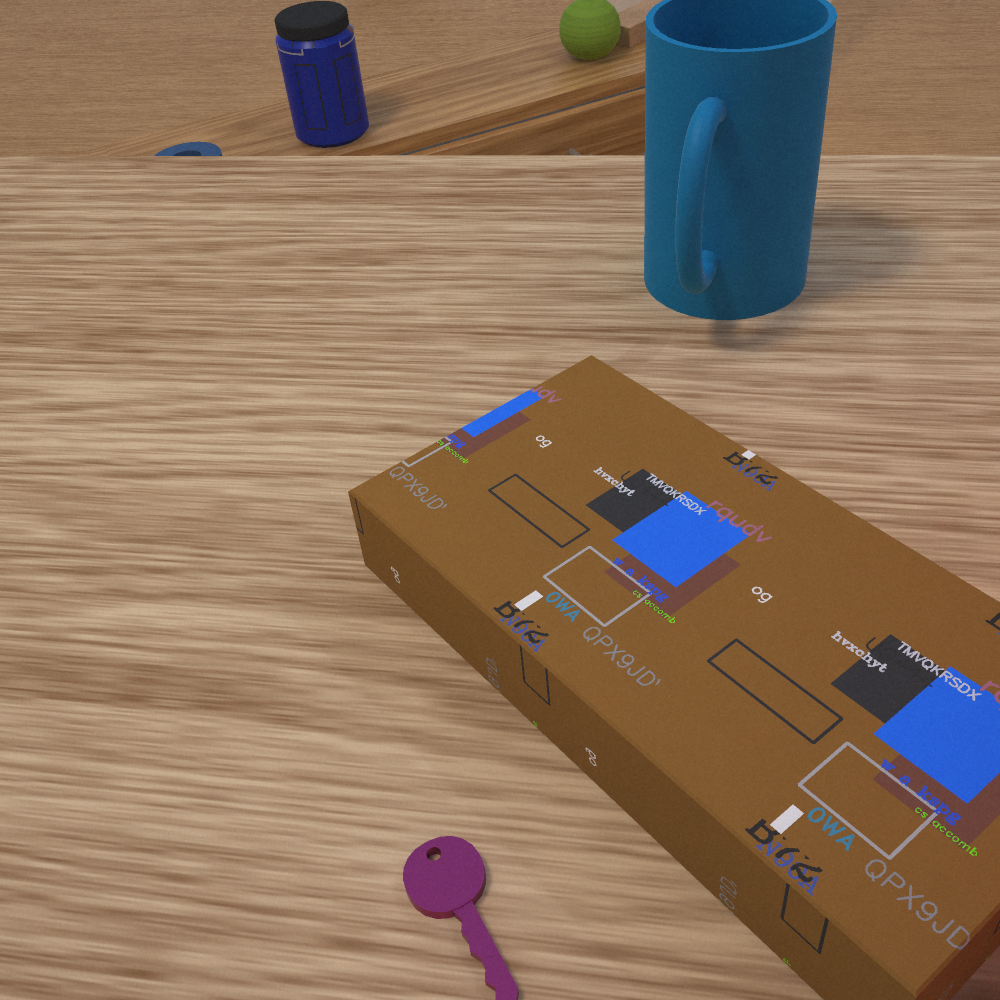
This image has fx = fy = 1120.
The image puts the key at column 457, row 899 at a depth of 0.290 m.
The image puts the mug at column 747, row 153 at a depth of 0.430 m.
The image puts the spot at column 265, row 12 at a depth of 3.119 m.
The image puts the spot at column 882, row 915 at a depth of 0.245 m.
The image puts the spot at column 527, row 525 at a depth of 0.345 m.
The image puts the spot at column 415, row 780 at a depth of 0.322 m.
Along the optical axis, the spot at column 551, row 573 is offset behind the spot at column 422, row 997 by 0.053 m.
